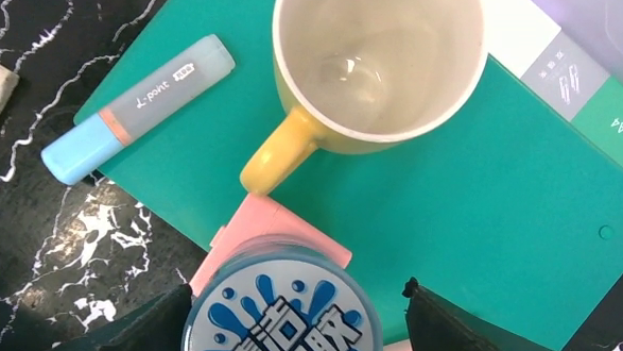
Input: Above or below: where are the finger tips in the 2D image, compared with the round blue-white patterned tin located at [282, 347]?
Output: Above
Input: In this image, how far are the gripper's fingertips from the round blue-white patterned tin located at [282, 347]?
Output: 2.6 cm
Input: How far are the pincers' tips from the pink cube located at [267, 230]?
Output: 5.5 cm
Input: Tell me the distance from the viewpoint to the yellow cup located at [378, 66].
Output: 23.8 cm
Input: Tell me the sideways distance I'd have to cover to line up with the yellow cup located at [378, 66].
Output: Right: 4.6 cm
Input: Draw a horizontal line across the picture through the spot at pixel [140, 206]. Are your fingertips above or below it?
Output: Below
